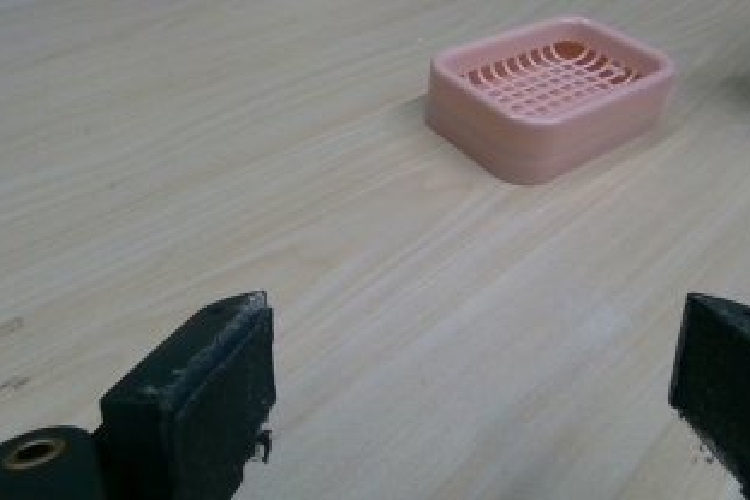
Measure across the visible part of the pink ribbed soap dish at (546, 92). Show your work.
Real size ≈ 13.3 cm
Opposite edges: (437, 133), (672, 62)
Size in the image = √((672 − 437)² + (133 − 62)²) = 245 px
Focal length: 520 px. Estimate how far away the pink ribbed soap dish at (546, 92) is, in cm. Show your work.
Depth = focal length × real size / size in the image = 520 × 13.3 / 245 = 28.2 cm
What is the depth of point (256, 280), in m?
0.208
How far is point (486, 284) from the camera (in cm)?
21.4
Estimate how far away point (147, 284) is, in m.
0.204
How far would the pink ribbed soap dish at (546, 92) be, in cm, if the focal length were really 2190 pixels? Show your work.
Depth = focal length × real size / size in the image = 2190 × 13.3 / 245 = 118.9 cm
